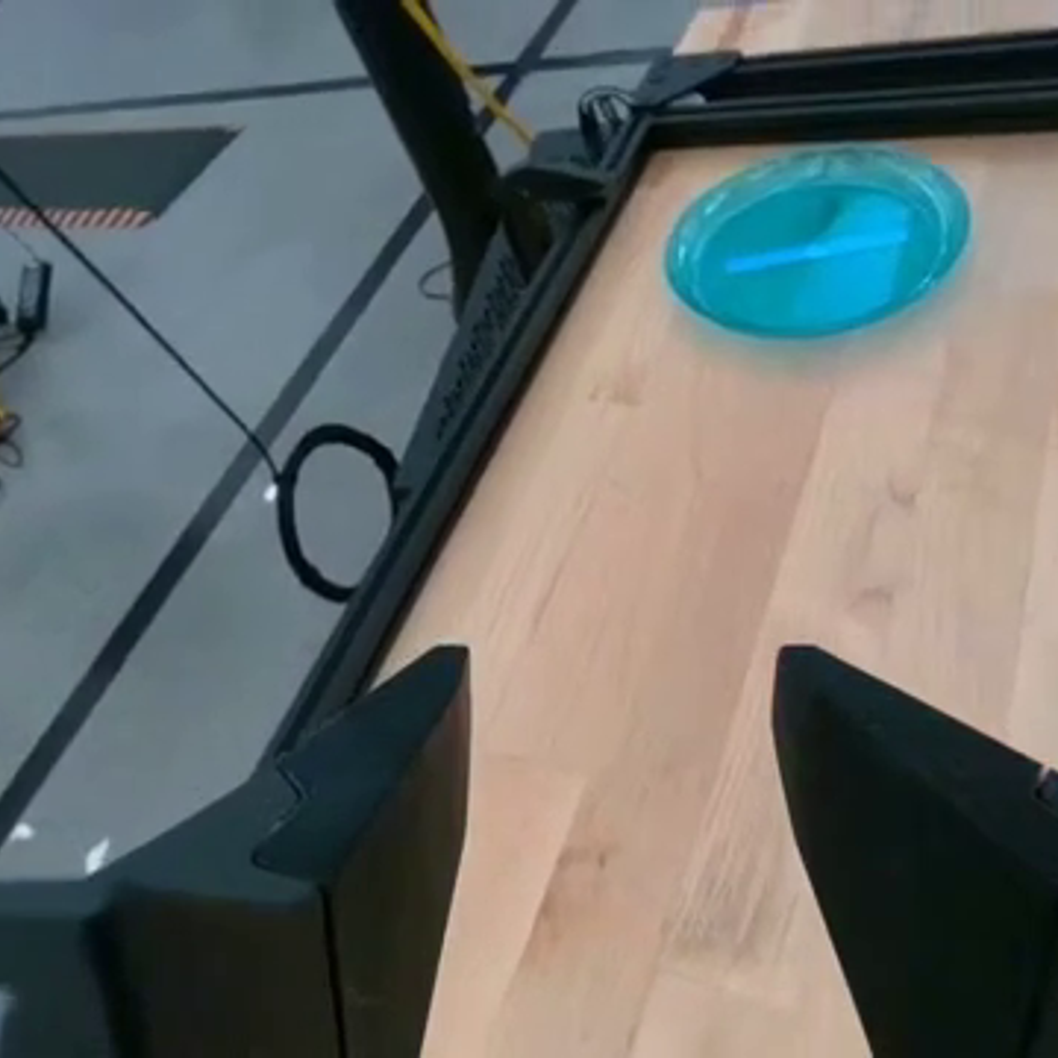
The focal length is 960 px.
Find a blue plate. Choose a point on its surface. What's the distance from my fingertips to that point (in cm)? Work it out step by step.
Where the fingertips would meet: pixel (628, 705), depth ≈ 11.0 cm
Blue plate: pixel (821, 236), depth ≈ 51.3 cm
Forward = object depth − fingertip depth = 51.3 − 11.0 = 40.3 cm
Right of the fingertips ≈ 14.2 cm
Down from the fingertips ≈ -18.3 cm
Distance = √(forward² + right² + down²) = √(40.3² + 14.2² + (-18.3)²) = 46.5 cm
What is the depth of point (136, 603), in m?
1.796
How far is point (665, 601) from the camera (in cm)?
40.2
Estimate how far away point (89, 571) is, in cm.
189.2
